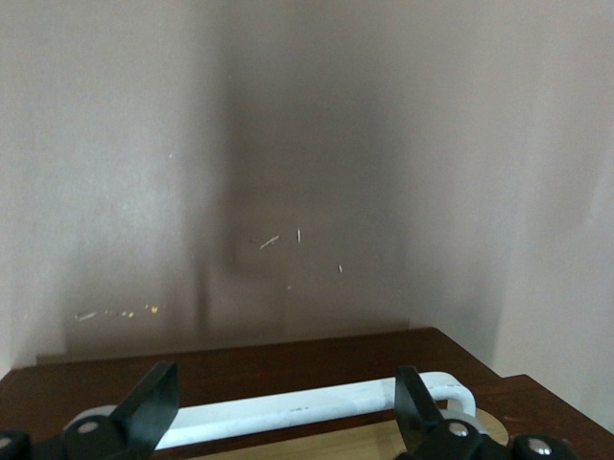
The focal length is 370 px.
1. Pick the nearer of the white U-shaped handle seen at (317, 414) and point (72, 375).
The white U-shaped handle seen at (317, 414)
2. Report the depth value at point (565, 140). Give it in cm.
~35 cm
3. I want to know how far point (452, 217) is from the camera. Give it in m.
~0.34 m
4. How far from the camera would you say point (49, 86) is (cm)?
~23 cm
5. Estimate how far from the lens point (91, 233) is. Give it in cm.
~26 cm
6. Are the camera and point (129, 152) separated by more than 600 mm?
No
